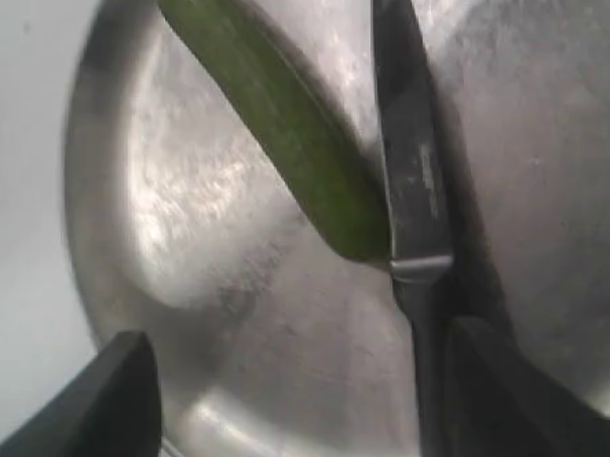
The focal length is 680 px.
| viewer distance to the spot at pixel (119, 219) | 0.280 meters |
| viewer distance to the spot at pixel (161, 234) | 0.274 meters |
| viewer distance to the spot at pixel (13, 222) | 0.329 meters |
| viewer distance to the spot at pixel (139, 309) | 0.269 meters |
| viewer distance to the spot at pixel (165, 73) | 0.281 meters |
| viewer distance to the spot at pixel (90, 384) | 0.097 meters |
